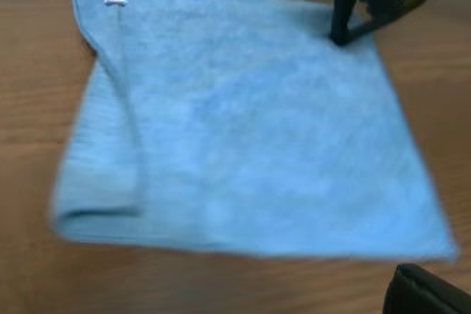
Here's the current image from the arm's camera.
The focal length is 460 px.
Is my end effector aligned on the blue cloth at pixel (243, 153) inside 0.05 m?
no
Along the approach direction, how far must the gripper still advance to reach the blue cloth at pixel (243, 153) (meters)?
0.209 m
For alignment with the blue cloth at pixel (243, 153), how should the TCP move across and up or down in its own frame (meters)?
right: 0.049 m, down: 0.087 m
